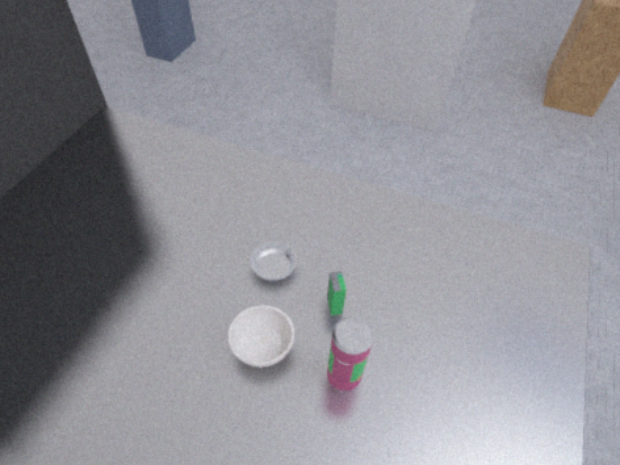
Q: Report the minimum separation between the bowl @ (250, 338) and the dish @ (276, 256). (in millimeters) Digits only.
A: 68
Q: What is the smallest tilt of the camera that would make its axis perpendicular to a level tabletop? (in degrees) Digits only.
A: 41
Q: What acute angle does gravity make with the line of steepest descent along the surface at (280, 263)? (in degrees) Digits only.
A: 89
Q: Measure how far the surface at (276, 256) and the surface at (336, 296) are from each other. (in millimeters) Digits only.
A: 164
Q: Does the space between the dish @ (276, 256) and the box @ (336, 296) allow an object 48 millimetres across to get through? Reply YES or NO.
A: YES
